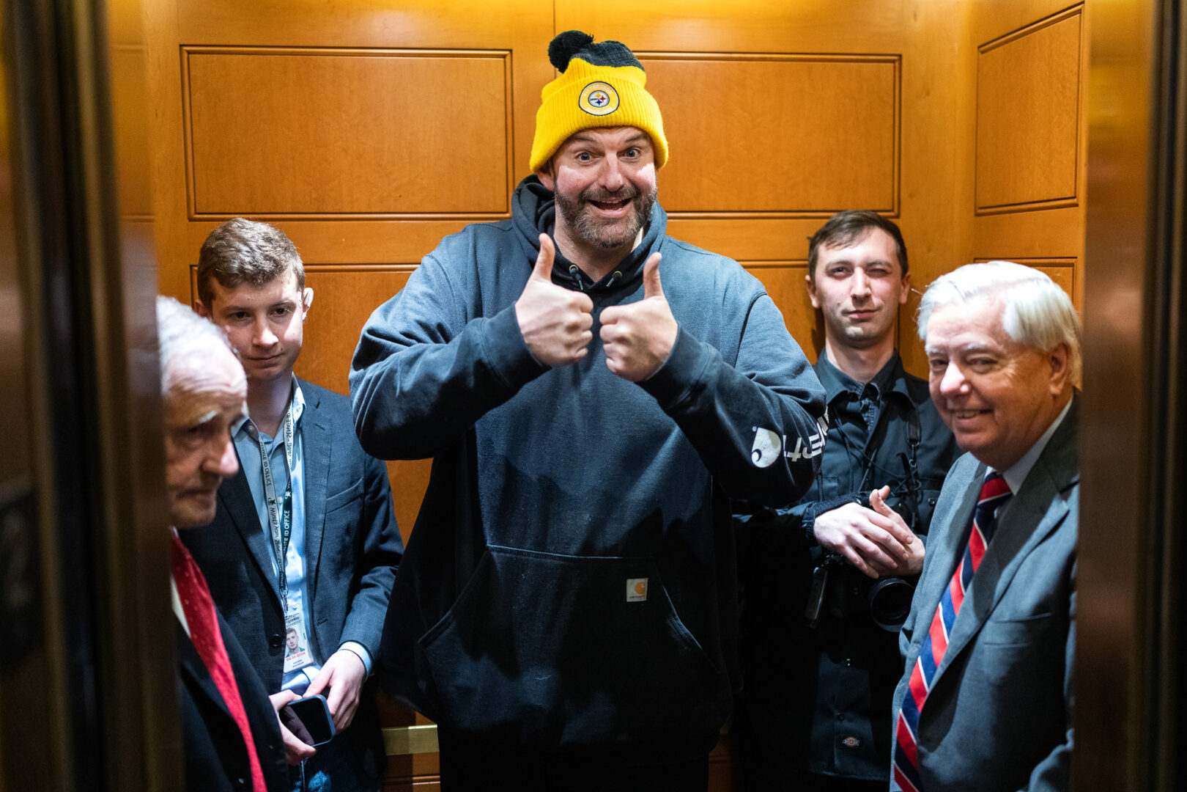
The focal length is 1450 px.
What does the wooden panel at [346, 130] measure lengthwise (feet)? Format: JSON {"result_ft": 2.1}
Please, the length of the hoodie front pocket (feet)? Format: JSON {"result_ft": 1.5}
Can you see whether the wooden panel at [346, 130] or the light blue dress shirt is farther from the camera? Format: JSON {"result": "wooden panel"}
